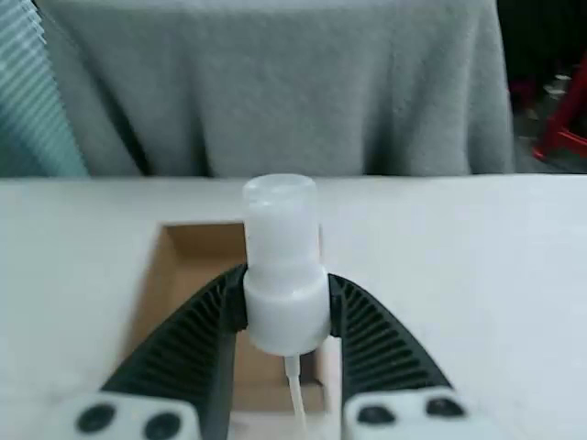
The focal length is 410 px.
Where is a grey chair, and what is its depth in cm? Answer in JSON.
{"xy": [276, 82], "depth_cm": 45.4}
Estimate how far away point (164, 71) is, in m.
0.455
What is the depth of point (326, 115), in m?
0.480
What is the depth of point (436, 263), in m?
0.430
